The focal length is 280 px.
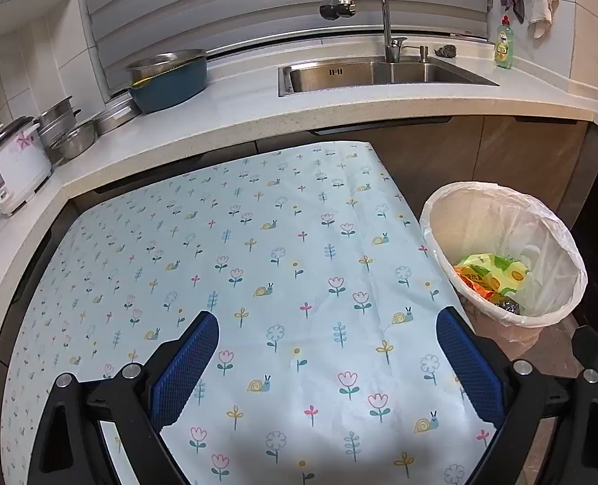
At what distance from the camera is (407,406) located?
0.174 m

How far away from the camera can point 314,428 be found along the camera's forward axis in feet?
0.584

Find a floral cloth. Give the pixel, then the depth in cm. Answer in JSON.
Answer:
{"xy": [278, 253], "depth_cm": 31.2}

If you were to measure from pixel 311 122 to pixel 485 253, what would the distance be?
0.393 m

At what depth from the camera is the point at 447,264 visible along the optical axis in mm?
257

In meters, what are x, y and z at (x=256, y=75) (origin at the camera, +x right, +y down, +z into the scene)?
(-0.147, -0.532, 0.779)

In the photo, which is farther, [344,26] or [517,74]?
[344,26]

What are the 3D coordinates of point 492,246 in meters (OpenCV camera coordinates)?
(0.333, 0.011, 0.401)

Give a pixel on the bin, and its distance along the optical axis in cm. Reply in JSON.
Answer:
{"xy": [551, 226], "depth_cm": 28.7}

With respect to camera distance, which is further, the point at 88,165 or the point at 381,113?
the point at 88,165

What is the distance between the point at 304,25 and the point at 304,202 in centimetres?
85.0

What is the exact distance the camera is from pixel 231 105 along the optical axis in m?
0.564

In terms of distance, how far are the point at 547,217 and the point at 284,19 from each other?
3.295 ft

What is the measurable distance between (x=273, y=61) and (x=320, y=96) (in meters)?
0.509

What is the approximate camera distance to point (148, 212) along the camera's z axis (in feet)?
1.435

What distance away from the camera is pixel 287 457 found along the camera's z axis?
0.164 m

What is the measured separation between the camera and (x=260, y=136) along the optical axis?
1.582 feet

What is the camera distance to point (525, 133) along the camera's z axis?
50.2cm

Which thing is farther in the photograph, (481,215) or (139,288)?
(481,215)
